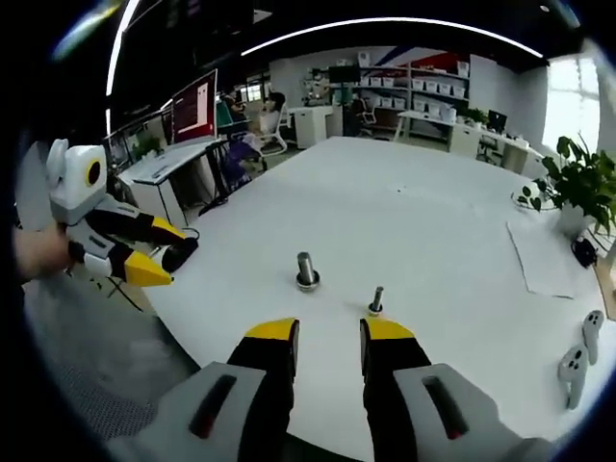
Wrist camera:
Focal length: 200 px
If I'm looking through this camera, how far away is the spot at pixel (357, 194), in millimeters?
540
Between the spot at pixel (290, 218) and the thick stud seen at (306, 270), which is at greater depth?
spot at pixel (290, 218)
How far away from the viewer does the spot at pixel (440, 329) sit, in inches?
9.0
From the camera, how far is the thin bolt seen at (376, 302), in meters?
0.251
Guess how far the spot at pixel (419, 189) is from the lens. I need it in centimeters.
55.1
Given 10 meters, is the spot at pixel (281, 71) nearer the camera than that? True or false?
True
